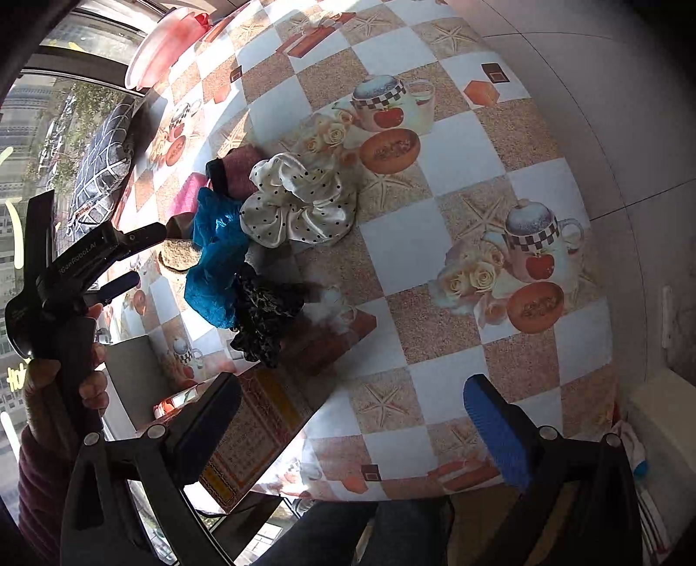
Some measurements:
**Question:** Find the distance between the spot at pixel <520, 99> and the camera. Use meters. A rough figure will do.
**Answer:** 0.15

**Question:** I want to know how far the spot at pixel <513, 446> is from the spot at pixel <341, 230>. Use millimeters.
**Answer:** 191

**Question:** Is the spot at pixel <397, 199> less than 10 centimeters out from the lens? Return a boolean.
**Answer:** false

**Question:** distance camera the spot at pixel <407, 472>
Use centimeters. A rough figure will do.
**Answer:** 23

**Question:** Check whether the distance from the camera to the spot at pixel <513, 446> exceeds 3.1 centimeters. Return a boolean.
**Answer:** true

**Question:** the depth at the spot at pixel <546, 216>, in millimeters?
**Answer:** 165

